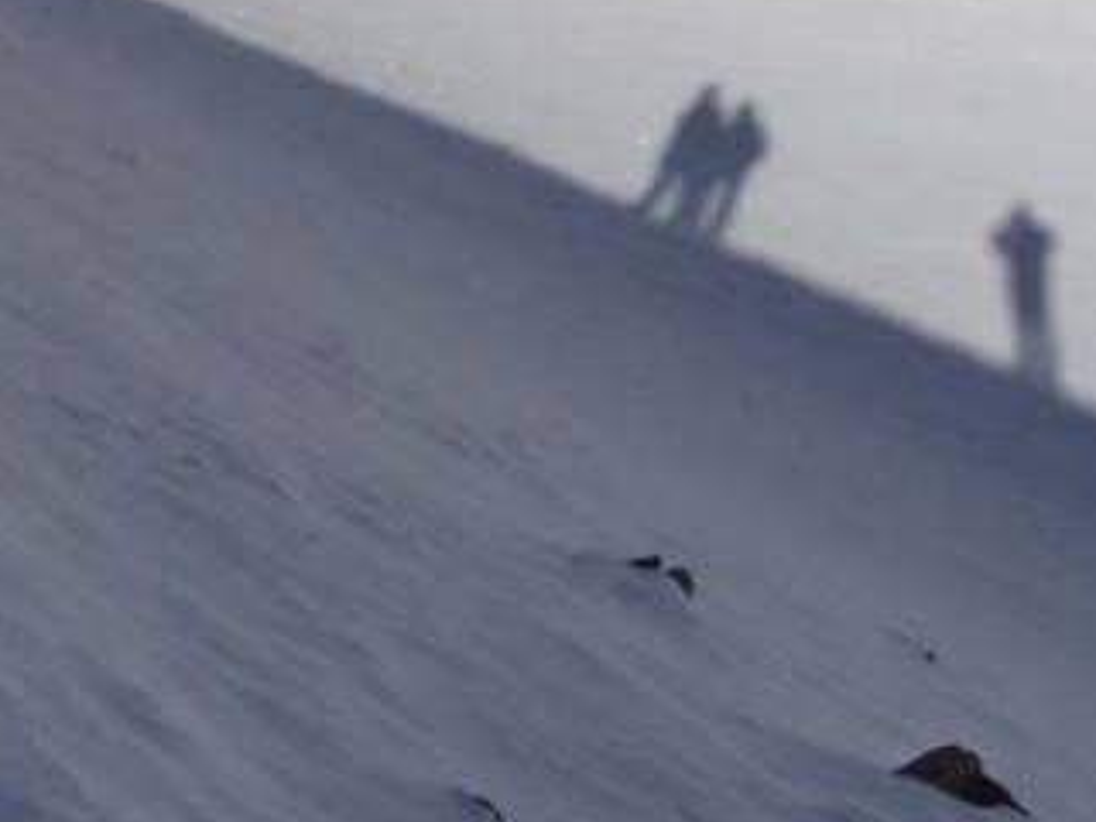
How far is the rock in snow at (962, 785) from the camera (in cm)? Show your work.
Edge pixels: (907, 759), (1031, 813)
True span: about 36.2 cm
Span in the image = sqrt((1031 - 907)^2 + (813 - 759)^2) = 135 px
Focal length: about 2810 px
Depth = focal length * true span / span in the image = 2810 * 36.2 / 135 = 753.5 cm
